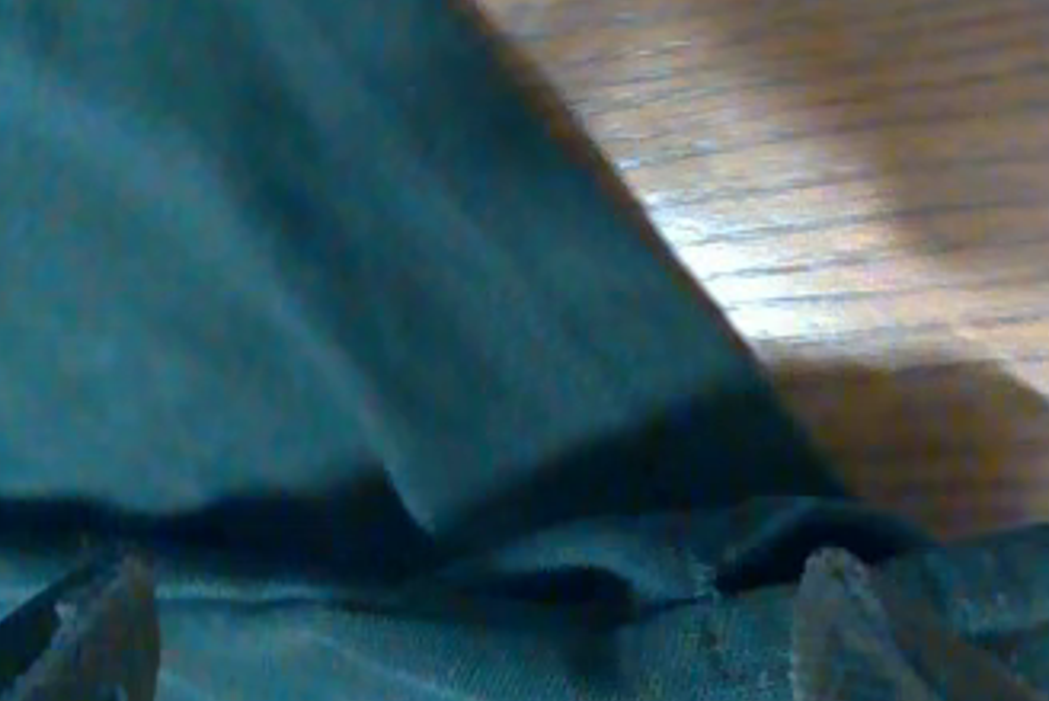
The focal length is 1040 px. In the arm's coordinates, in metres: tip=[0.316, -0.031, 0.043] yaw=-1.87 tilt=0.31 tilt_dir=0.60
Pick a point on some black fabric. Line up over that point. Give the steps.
Black fabric: pixel (43, 232)
Where the gripper would land: (570, 406)
Gap right in the picture ≈ -0.085 m
Gap up in the picture ≈ 0.020 m
Picture right, in the arm's axes = (cos(yaw), sin(yaw)) = (cos(-1.87), sin(-1.87)) = (-0.295, -0.956)
Picture up, in the arm's axes = (-sin(yaw), cos(yaw)) = (0.956, -0.295)
Move = gap right * picture right + gap up * picture up = -0.085 * (-0.295, -0.956) + 0.020 * (0.956, -0.295) = (0.044, 0.075) m
Target = tip + move = (0.316, -0.031) + (0.044, 0.075) = (0.360, 0.044) m
Distance to move = sqrt(0.044^2 + 0.075^2) = 0.087 m
Lined up before moving (within 0.02 m)? 0.087 >= 0.02, so no
